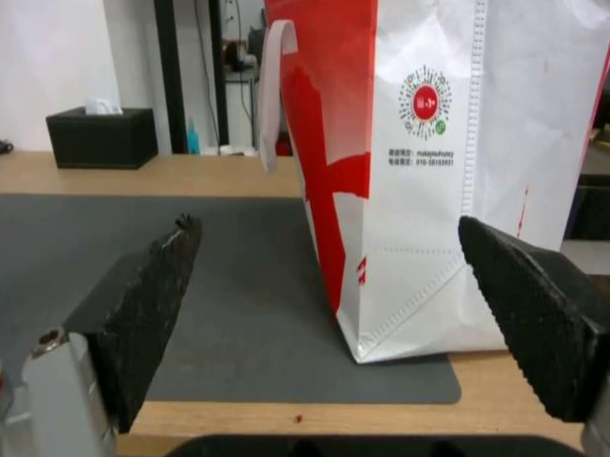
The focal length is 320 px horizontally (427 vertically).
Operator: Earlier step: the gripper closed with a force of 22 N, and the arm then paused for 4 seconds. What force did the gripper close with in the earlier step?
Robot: The gripper closed with a force of 22 N.
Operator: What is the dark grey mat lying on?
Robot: A light wooden tabletop
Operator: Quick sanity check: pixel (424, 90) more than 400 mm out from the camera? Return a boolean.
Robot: false
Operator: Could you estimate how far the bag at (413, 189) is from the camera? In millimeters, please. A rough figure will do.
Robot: about 282 mm
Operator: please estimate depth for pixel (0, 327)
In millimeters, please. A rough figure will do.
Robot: about 379 mm
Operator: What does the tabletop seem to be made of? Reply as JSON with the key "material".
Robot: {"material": "wood"}
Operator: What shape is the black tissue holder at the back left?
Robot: A rectangular box
